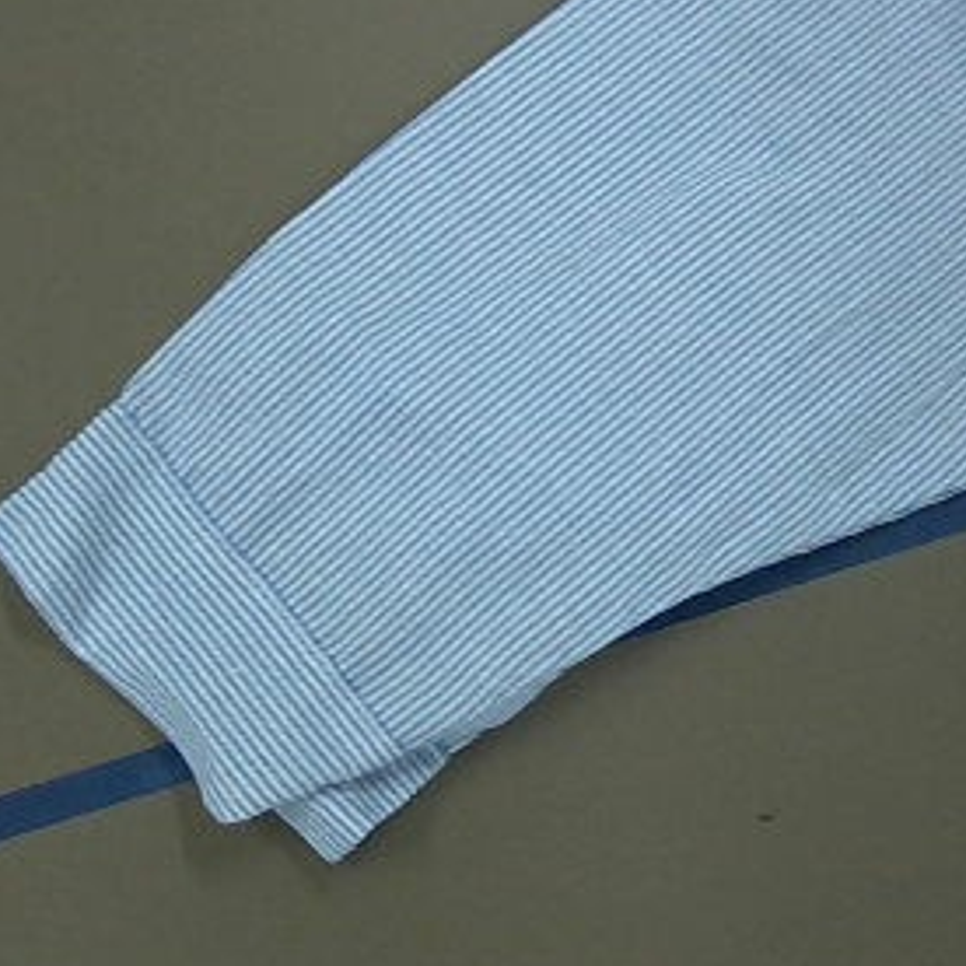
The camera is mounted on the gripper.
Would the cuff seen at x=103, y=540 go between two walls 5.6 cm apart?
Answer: yes
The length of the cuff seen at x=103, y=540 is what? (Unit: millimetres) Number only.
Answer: 97
